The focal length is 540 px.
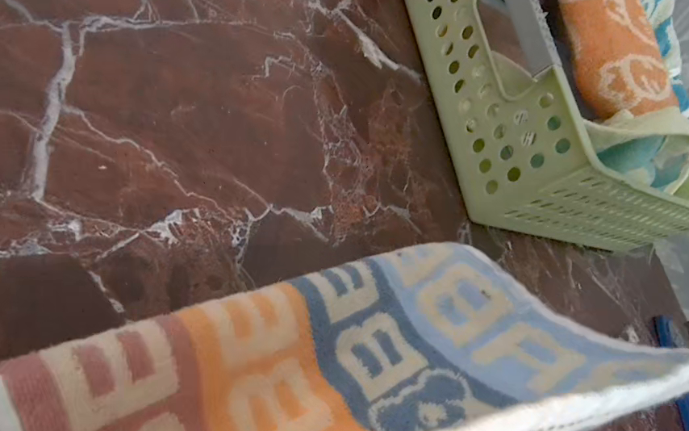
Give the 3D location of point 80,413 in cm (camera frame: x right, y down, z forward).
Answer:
(-8.2, 5.7, 15.1)

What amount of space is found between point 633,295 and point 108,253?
53.8cm

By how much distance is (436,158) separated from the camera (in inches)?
16.27

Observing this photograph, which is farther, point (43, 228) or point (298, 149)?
point (298, 149)

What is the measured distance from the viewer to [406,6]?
47.6 centimetres

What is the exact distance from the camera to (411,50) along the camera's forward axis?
1.486 ft

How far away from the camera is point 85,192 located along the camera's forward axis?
7.69 inches

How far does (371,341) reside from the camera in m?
0.269

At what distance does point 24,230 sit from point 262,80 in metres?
0.165

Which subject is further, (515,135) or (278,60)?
(515,135)

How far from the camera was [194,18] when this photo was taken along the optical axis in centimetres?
28.5

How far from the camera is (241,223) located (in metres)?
0.250

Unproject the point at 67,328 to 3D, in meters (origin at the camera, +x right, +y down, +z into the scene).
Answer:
(-0.094, 0.035, 0.167)

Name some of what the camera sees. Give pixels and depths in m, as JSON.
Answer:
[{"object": "green basket", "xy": [512, 151], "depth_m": 0.394}]

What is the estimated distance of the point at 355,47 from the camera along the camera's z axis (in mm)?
394

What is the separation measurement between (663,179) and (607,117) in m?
0.159

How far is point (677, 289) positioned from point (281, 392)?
2.178ft

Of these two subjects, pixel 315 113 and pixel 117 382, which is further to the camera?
pixel 315 113
